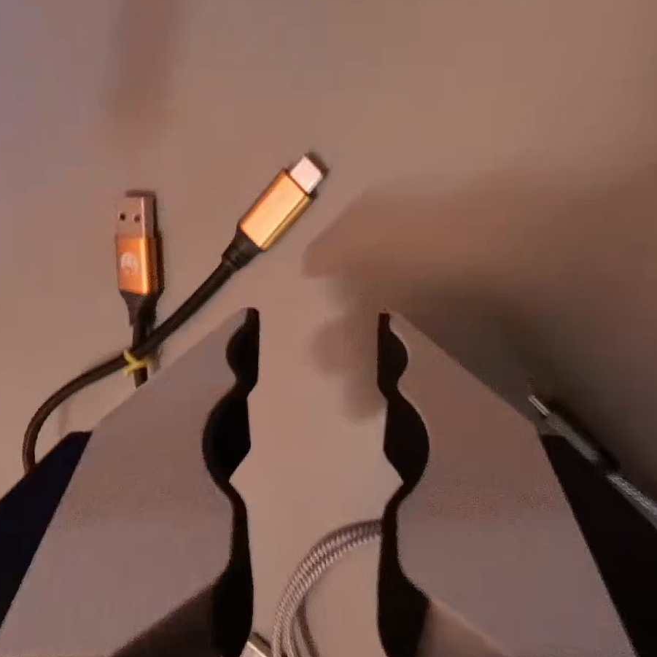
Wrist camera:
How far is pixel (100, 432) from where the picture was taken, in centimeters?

Estimated at 9.3 cm.

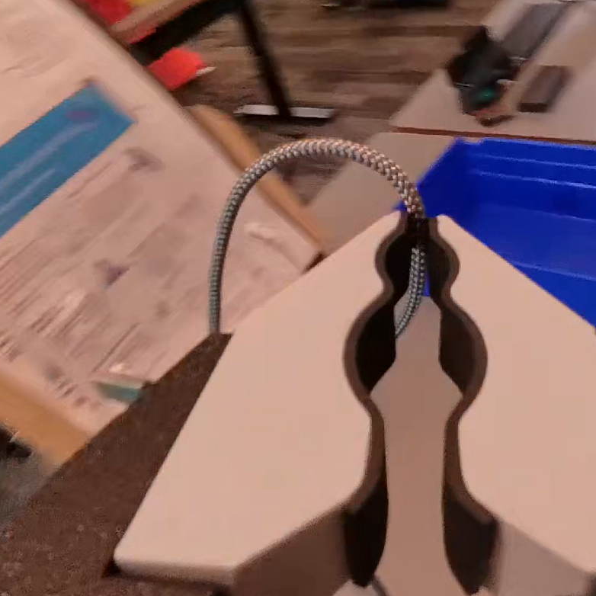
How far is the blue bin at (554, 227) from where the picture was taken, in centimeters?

Estimated at 73.9 cm.

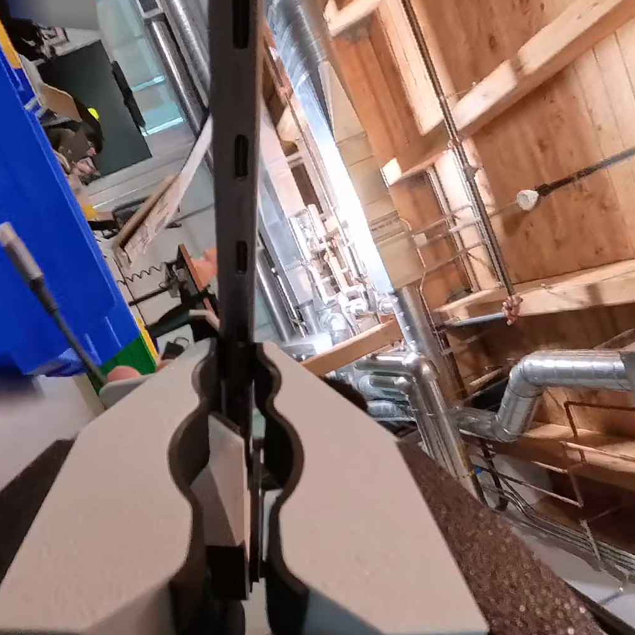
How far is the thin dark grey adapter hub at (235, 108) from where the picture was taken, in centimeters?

Estimated at 9.5 cm.

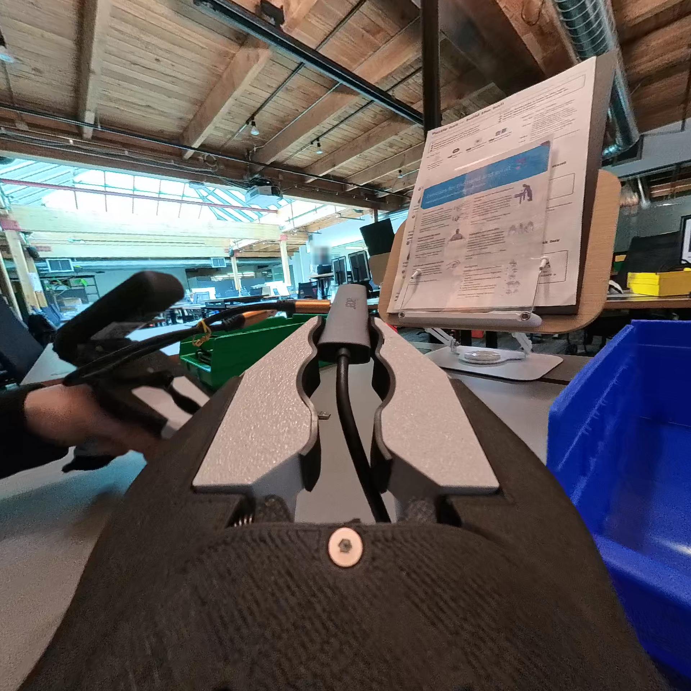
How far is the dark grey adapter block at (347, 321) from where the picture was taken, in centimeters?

Estimated at 13.7 cm.

